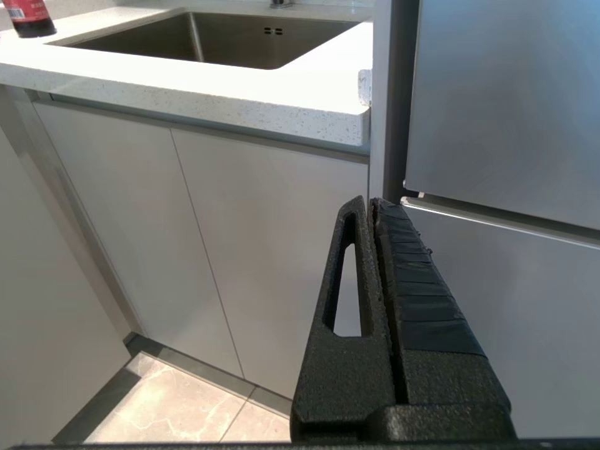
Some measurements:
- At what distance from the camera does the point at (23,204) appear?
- Approx. 77.2 cm.
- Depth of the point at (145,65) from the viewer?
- Approx. 63.1 cm.
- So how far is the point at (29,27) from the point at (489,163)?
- Approx. 86.9 cm.
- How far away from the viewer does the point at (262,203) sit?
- Approx. 60.8 cm.
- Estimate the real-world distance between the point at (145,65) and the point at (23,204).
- Approx. 36.4 cm.
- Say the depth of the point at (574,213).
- Approx. 32.9 cm.
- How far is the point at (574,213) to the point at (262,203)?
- Approx. 40.8 cm.
